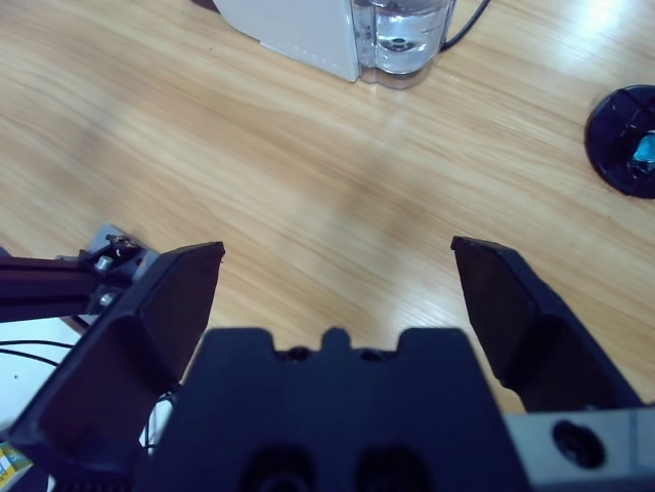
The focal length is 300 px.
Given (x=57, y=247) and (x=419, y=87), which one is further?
(x=57, y=247)

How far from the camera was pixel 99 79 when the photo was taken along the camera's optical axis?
384 mm

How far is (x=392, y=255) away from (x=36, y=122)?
0.506m

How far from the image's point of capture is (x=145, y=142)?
14.39 inches

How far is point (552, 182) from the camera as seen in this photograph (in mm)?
290

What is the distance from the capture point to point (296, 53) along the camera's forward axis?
1.079 ft

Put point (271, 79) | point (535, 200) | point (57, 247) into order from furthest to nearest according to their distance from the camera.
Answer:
1. point (57, 247)
2. point (271, 79)
3. point (535, 200)

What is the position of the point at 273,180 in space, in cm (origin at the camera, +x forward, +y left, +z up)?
(33.6, 6.8, 8.7)

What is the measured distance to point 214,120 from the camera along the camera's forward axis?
0.353m

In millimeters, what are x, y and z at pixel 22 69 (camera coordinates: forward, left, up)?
(410, 452, 275)

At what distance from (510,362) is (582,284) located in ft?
0.882

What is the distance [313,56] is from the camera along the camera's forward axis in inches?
12.41

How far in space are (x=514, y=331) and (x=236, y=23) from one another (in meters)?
0.415

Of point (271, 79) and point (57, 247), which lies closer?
point (271, 79)

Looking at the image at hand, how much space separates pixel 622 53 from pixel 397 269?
31.0 cm

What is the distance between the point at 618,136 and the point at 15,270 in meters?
0.537

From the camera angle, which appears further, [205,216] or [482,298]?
[205,216]

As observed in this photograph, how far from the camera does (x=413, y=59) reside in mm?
280

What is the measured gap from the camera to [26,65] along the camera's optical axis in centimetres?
41.0

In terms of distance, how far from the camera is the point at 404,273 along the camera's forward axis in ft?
1.004

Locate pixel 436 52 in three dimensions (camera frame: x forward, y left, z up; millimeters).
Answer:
(297, -99, 203)

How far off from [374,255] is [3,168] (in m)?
0.522

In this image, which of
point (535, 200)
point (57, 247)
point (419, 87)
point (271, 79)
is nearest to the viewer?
point (535, 200)
